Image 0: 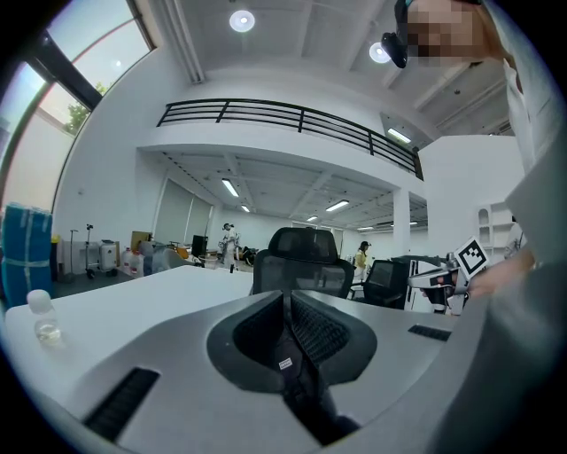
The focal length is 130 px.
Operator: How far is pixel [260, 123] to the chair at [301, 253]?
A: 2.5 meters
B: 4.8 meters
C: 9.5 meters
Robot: A
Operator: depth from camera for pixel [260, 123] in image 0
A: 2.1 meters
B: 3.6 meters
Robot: A
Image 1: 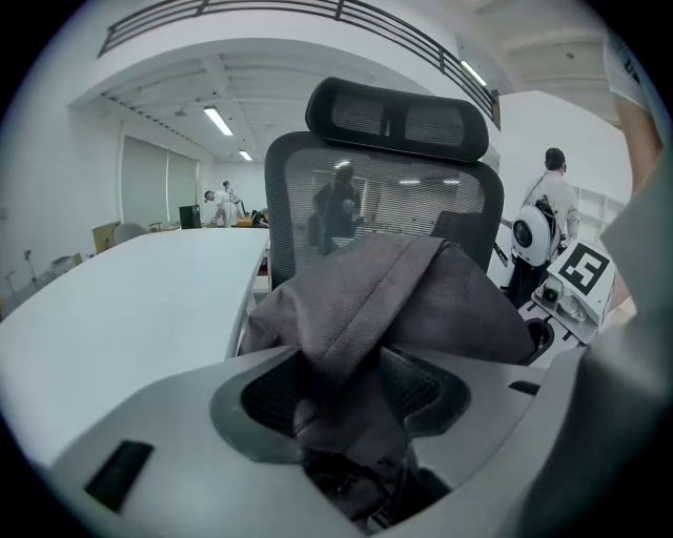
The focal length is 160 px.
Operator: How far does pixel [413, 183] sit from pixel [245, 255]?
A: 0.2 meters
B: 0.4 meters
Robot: B
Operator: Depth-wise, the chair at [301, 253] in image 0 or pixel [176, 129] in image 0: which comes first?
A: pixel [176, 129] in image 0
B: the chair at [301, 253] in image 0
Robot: B
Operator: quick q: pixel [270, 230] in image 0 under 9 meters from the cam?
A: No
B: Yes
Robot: B
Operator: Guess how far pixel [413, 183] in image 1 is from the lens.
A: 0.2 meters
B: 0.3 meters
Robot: B
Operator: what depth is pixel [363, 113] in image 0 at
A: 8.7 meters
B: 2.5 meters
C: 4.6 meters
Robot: B
